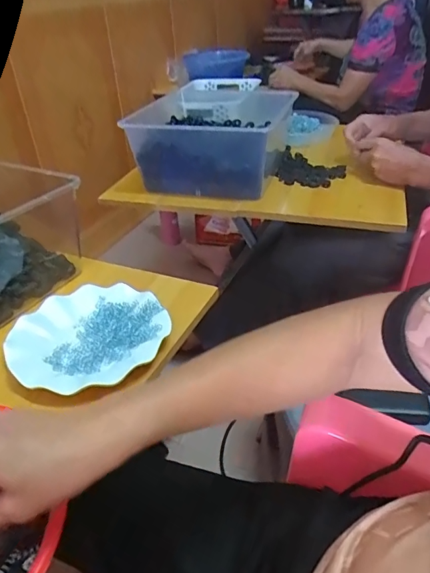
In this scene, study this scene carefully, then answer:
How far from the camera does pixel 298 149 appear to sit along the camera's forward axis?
106.4 centimetres

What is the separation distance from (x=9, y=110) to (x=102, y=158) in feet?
1.385

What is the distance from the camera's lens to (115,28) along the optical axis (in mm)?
1564

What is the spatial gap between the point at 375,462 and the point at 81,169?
146.7cm

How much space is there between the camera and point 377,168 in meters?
0.872

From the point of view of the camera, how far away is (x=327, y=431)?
41.2cm

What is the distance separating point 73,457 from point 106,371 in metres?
0.213

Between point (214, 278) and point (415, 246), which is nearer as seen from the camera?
point (415, 246)

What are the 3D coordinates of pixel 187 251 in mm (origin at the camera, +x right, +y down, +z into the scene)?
(-101, -128, 1597)

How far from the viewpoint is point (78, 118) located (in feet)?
4.848

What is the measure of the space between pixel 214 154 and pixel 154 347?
17.49 inches

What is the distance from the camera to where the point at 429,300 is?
285mm

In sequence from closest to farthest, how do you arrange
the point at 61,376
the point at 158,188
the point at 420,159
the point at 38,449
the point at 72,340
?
1. the point at 38,449
2. the point at 61,376
3. the point at 72,340
4. the point at 420,159
5. the point at 158,188

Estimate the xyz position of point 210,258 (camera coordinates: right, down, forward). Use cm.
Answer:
(-1.8, -10.2, 156.9)

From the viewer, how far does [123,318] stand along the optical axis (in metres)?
0.544

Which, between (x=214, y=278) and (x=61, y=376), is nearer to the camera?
(x=61, y=376)

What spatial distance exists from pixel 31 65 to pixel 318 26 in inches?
57.20

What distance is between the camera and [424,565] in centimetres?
25.2

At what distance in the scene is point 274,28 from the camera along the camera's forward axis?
2.349m

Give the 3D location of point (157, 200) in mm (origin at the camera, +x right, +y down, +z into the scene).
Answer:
(-115, -172, 871)

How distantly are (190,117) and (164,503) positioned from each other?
33.27 inches

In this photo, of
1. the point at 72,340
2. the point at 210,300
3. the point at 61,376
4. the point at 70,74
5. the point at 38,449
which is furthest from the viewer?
the point at 70,74

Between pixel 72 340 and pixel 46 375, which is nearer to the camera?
pixel 46 375
